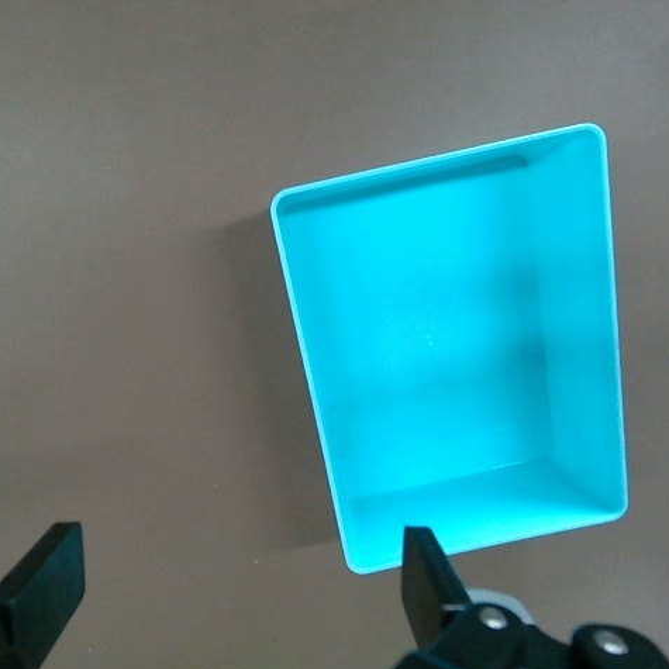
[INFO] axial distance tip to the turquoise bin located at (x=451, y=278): 34.4 centimeters
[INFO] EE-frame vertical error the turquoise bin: up 7.7 centimeters
